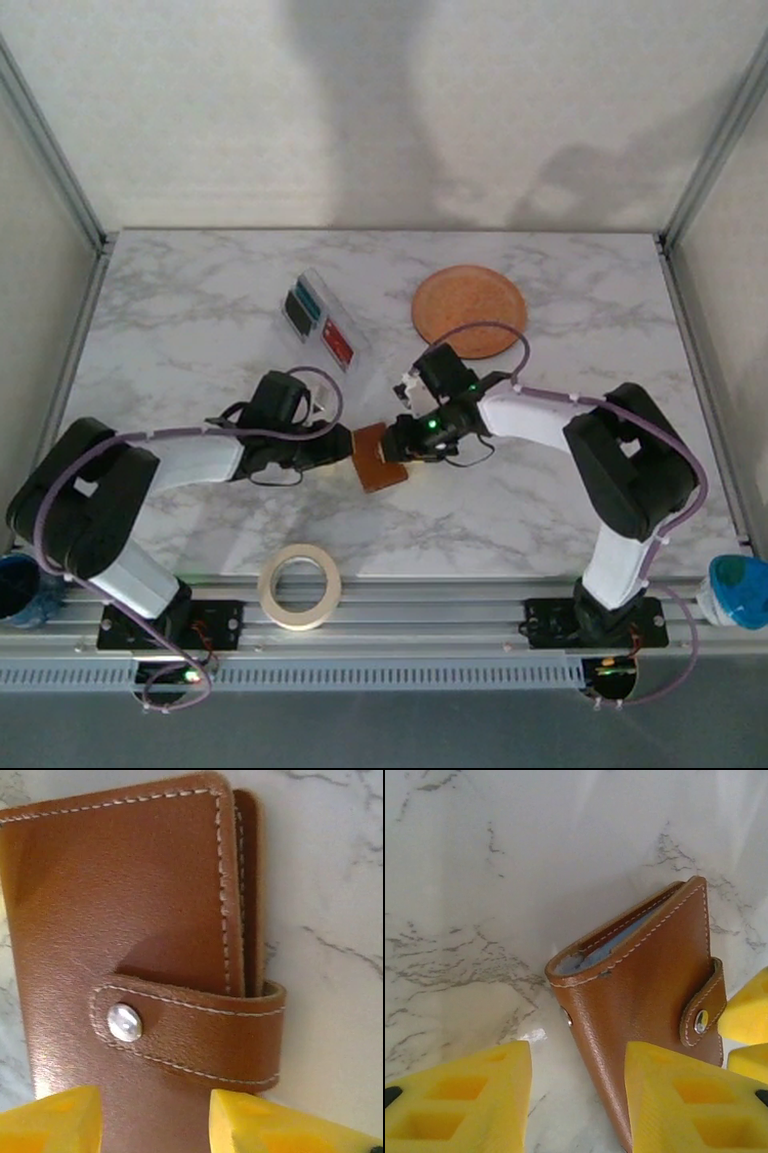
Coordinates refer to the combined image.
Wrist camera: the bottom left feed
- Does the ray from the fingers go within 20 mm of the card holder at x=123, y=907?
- no
